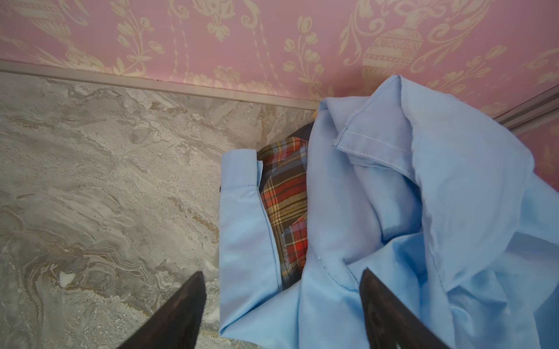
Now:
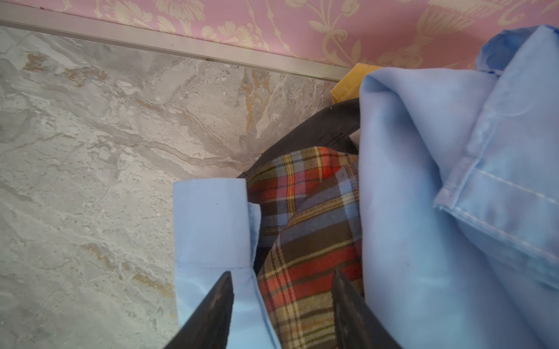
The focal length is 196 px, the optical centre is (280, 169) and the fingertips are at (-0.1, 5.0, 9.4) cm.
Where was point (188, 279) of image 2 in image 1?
[227, 194]
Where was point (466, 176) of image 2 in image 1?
[342, 133]
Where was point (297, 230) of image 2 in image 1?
[279, 170]
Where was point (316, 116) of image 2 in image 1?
[301, 128]
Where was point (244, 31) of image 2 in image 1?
[261, 85]
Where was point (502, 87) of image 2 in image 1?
[369, 101]
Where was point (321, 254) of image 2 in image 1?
[289, 179]
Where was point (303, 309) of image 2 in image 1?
[280, 206]
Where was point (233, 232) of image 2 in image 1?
[249, 171]
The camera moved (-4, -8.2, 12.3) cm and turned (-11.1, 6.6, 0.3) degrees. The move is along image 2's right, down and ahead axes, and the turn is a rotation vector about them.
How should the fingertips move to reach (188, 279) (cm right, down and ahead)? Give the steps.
In image 1: (227, 194)
Lens distortion: small
Corrected for the turn = (227, 194) rotated by (11.1, -6.6, -0.3) degrees = (202, 156)
Disparity in y = 156 - 279 = -123 px
Pixels from centre = 156 - 169 = -13 px
Depth = (focal length * move down - pixels from centre * move ahead) / disparity = (196 * (-8.2) - (-13) * 12.3) / (-123) = (-1607.2 - (-159.9)) / (-123) = -1447.3 / (-123) = 11.8 cm
Right of the camera: about -5.6 cm
Down from the camera: about 6.2 cm
From the fingertips = (right, down, depth) - fingertips = (-5.6, 6.2, 11.8) - (-0.1, 5.0, 9.4) = (-5.5, 1.2, 2.4) cm
Would the fingertips close on that exact spot? no
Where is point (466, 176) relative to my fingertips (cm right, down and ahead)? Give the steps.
In image 1: (342, 133)
Lens distortion: small
Corrected for the turn = (342, 133) rotated by (11.1, -6.6, -0.3) degrees = (320, 93)
Disparity in x = 320 - 466 = -146 px
Pixels from centre = 320 - 280 = 40 px
Depth = (focal length * move right - pixels from centre * move ahead) / disparity = (196 * (-4) - 40 * 12.3) / (-146) = (-784 - 492) / (-146) = -1276 / (-146) = 8.7 cm
Right of the camera = (x - centre x) * depth / focal length = (466 - 280) * 8.7 / 196 = 8.3 cm
Down from the camera = (y - centre y) * depth / focal length = (176 - 169) * 8.7 / 196 = 0.3 cm
From the fingertips = (right, down, depth) - fingertips = (8.3, 0.3, 8.7) - (-0.1, 5.0, 9.4) = (8.4, -4.7, -0.7) cm
Would the fingertips close on that exact spot? no
